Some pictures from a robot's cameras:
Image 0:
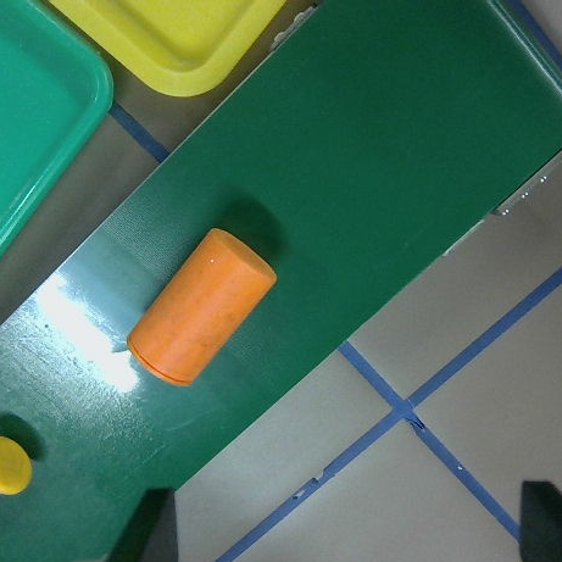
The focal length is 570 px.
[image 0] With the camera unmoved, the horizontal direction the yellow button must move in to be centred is right.
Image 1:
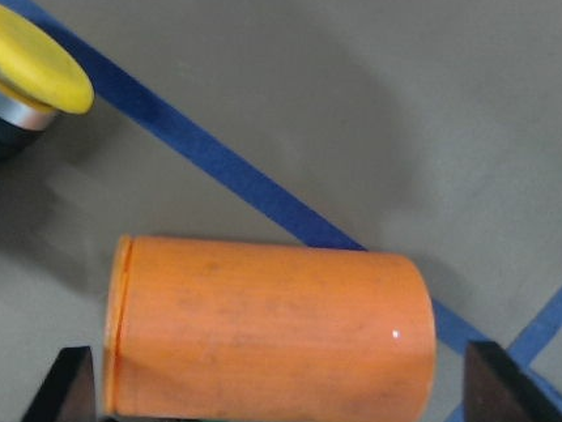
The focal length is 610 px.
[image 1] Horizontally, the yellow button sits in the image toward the left.
